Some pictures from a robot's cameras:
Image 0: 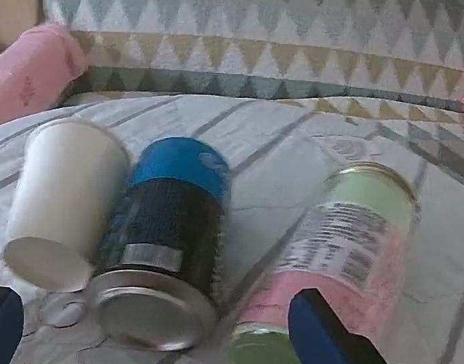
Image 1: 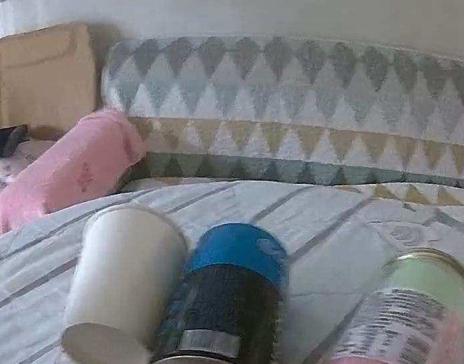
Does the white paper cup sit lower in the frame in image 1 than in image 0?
yes
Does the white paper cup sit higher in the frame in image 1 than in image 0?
no
